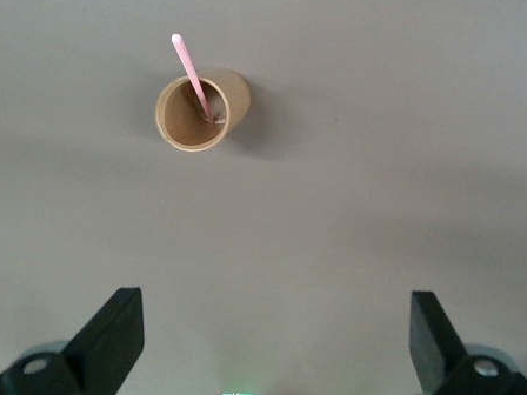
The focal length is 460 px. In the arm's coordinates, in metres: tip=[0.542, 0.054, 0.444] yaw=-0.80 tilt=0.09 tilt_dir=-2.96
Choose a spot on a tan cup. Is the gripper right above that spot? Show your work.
Tan cup: pixel (184, 127)
Going straight down, the gripper lands at: (316, 116)
Error right in the picture ~ -0.146 m
Error up in the picture ~ 0.005 m (measured in the arm's xy plane; from this camera angle, the point appears below the landing spot)
Picture right, in the arm's axes = (cos(yaw), sin(yaw)) = (cos(-0.80), sin(-0.80)) = (0.697, -0.717)
Picture up, in the arm's axes = (-sin(yaw), cos(yaw)) = (0.717, 0.697)
Move = error right * picture right + error up * picture up = -0.146 * (0.697, -0.717) + 0.005 * (0.717, 0.697) = (-0.098, 0.108) m
New position = tip + move = (0.542, 0.054) + (-0.098, 0.108) = (0.444, 0.162) m
Length of the move = sqrt((-0.098)**2 + 0.108**2) = 0.146 m
Lined up (within 0.02 m)? 0.146 >= 0.02, so no
